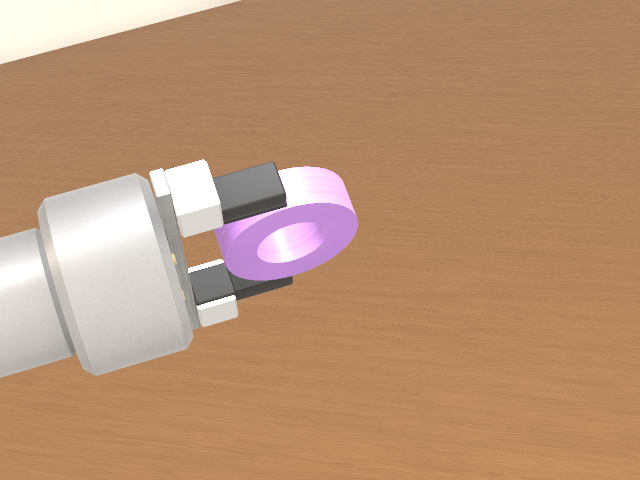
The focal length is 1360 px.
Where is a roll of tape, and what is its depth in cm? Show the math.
Position in the image: (294, 242)
Endpoints: (220, 249), (349, 198)
Span in the image = √((349 − 220)² + (249 − 198)²) = 139 px
Real span ≈ 6.0 cm
Depth = focal length × real span ÷ span in the image = 1360 × 6.0 ÷ 139 = 58.7 cm
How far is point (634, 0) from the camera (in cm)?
375.2
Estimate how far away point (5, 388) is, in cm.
239.7
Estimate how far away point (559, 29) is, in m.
3.63
